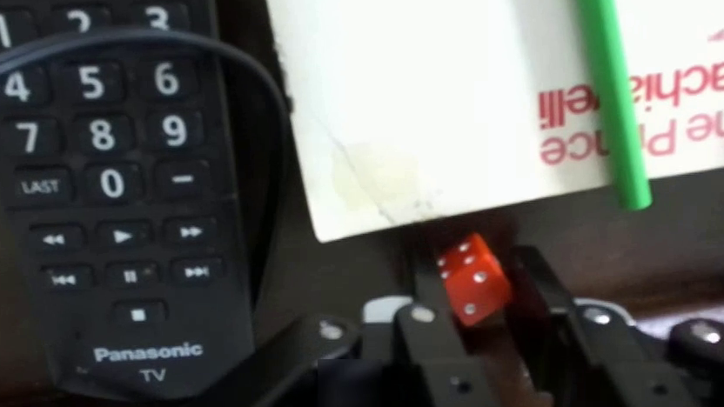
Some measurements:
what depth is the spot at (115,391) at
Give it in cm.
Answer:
approx. 15.7 centimetres
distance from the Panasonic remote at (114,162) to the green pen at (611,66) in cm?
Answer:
approx. 11.3 centimetres
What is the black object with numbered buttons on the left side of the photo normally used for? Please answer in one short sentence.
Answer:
It is normally used to control a television from a distance.
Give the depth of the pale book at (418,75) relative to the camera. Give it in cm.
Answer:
approx. 15.3 centimetres
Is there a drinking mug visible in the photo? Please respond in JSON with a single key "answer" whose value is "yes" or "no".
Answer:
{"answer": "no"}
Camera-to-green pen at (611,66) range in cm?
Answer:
approx. 14.9 centimetres
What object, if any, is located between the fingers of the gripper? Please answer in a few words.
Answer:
A red die
